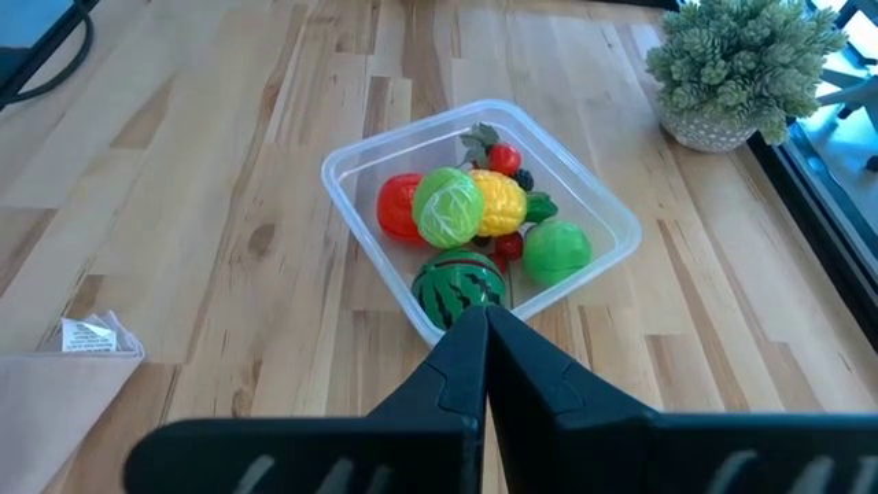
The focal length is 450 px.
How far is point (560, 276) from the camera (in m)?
0.32
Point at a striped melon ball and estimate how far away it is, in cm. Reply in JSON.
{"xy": [458, 280], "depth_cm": 27.6}
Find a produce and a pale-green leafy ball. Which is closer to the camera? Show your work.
Produce: pixel (556, 240), depth ≈ 32.6 cm
Pale-green leafy ball: pixel (736, 66), depth ≈ 39.2 cm
Depths: 32.6 < 39.2
Closer to the camera: produce
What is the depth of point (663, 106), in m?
0.45
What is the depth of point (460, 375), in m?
0.07
